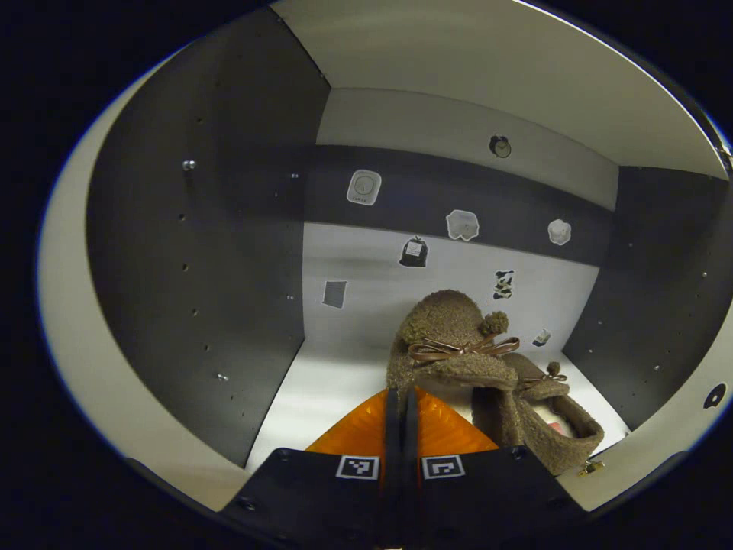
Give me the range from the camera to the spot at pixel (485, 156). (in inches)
11.1 in from the camera.
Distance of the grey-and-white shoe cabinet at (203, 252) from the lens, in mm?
It's about 133 mm away.
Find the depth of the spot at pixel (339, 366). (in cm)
That's 37.4 cm.
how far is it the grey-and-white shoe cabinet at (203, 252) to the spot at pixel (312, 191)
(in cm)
~22.3 cm
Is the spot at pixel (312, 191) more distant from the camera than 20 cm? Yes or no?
yes
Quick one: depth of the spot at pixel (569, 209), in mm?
The depth is 297 mm.
